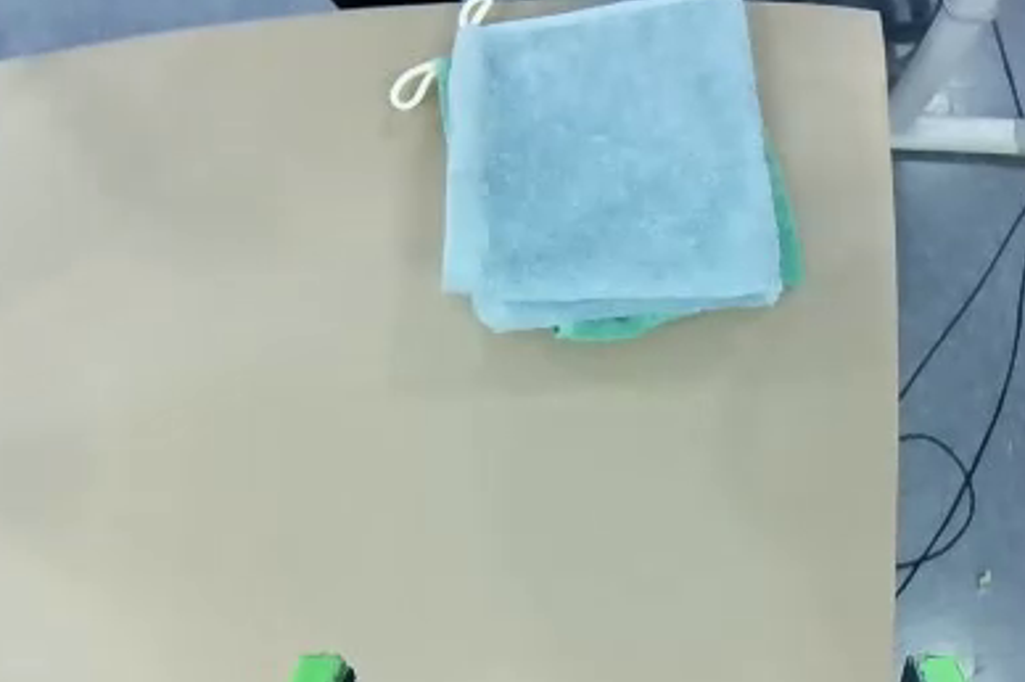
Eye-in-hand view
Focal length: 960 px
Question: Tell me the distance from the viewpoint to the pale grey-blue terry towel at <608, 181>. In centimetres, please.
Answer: The estimated depth of the pale grey-blue terry towel at <608, 181> from the camera is 52.5 centimetres.

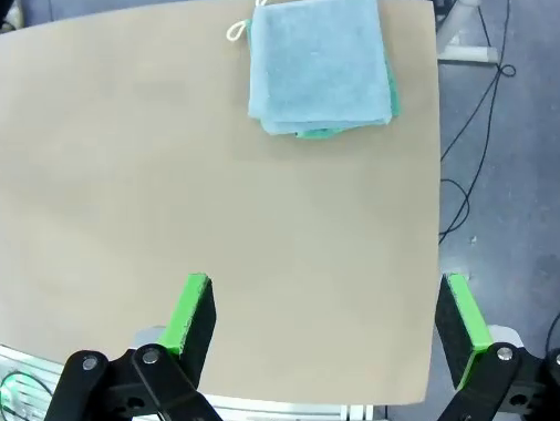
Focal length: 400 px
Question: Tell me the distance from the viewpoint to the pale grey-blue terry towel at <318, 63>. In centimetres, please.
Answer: The estimated depth of the pale grey-blue terry towel at <318, 63> from the camera is 52.2 centimetres.

